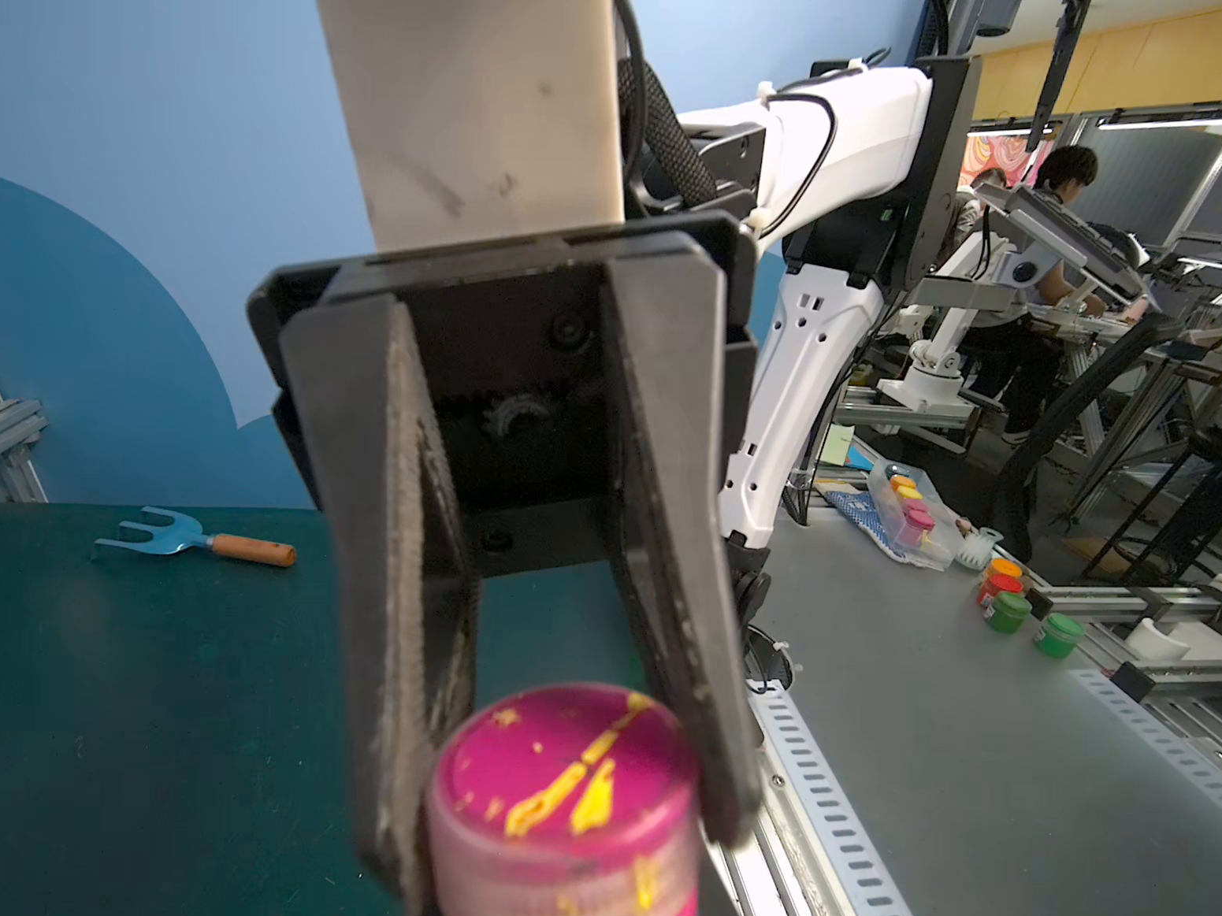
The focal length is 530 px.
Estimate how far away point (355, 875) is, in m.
0.331
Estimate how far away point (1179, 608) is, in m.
0.682
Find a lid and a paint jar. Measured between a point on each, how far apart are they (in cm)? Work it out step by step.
Lid: at (1012, 602), depth ≈ 61.0 cm
Paint jar: at (559, 792), depth ≈ 5.9 cm
Difference in the image plane ≈ 51.7 cm
Depth difference = 61.0 - 5.9 = 55.1 cm
Distance = √(difference in the image plane² + depth difference²) = √(51.7² + 55.1²) = 75.6 cm
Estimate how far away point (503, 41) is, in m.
0.082
